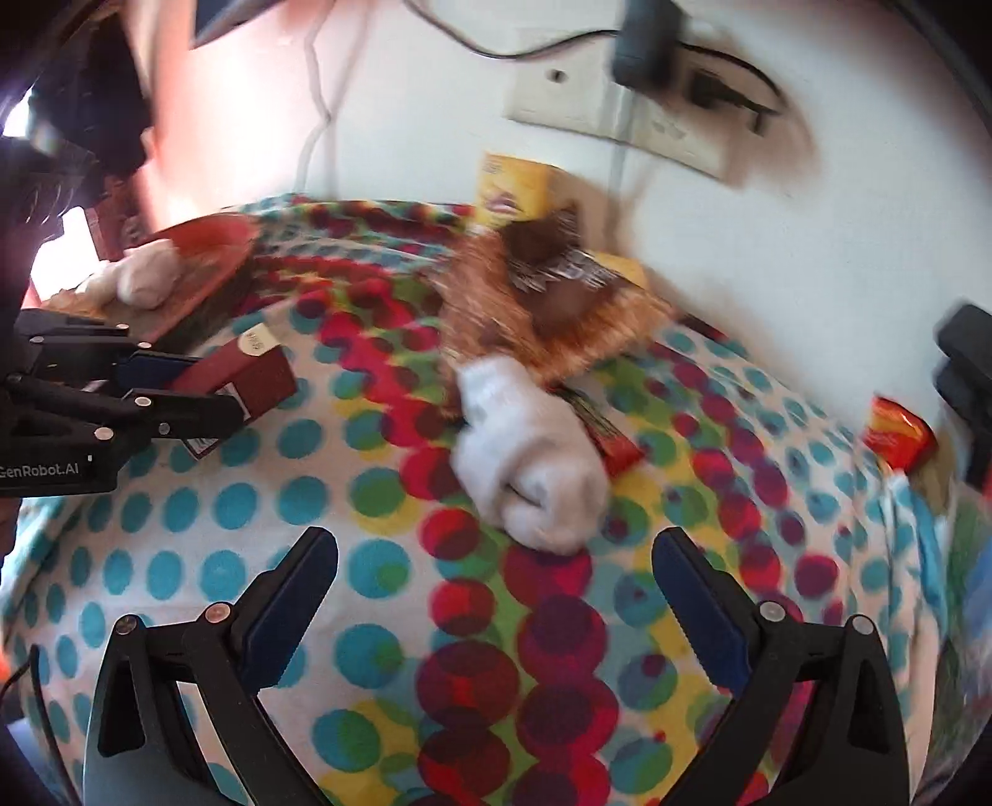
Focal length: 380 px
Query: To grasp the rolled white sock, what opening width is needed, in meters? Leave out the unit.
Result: 0.048
